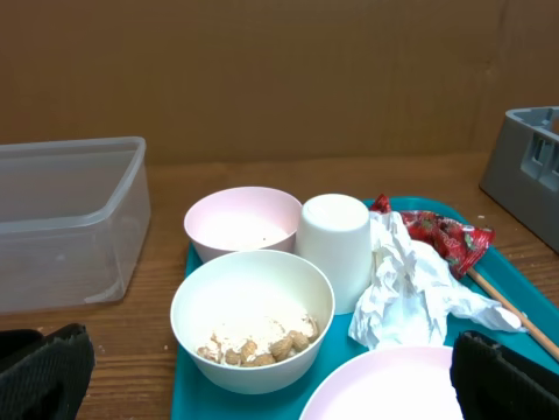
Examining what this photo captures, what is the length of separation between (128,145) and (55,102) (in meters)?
0.227

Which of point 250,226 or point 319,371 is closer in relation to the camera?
point 319,371

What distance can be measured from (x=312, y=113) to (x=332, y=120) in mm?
34

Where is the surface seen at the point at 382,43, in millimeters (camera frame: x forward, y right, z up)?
(539, 146, 236)

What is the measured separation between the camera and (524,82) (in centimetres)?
57.9

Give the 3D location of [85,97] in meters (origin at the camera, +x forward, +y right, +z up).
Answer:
(0.557, -0.290, 0.168)

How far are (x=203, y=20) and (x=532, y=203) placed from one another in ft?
1.544

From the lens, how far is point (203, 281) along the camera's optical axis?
1.008 feet

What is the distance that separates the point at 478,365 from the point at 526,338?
0.269m

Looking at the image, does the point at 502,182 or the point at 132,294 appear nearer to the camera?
the point at 132,294

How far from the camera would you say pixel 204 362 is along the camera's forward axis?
23.2 centimetres

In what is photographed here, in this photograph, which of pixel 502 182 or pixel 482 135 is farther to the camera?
pixel 482 135

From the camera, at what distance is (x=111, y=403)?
10.30 inches

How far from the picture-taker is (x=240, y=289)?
32.0cm

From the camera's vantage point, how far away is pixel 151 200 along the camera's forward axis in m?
0.511

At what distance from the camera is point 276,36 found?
527 millimetres

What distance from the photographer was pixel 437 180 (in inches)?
21.43
